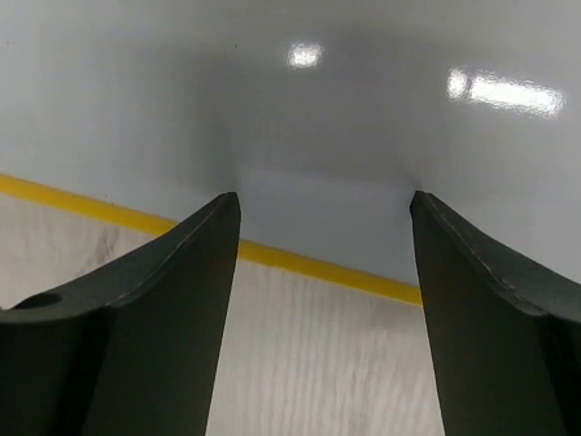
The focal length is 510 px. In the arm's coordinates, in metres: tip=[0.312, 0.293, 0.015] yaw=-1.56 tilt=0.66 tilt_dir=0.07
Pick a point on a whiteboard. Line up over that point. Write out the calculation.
Whiteboard: at (166, 20)
Spot straight below the gripper: (325, 200)
Error right in the image ≈ -0.046 m
Error up in the image ≈ 0.055 m
Image right, in the arm's axes = (cos(yaw), sin(yaw)) = (cos(-1.56), sin(-1.56)) = (0.011, -1.000)
Image up, in the arm's axes = (-sin(yaw), cos(yaw)) = (1.000, 0.011)
Move = error right × image right + error up × image up = -0.046 × (0.011, -1.000) + 0.055 × (1.000, 0.011) = (0.054, 0.047) m
Goal = tip + move = (0.312, 0.293) + (0.054, 0.047) = (0.366, 0.340) m
Distance to move = √(0.054² + 0.047²) = 0.072 m
Lined up before moving (within 0.02 m)? 0.072 ≥ 0.02, so no
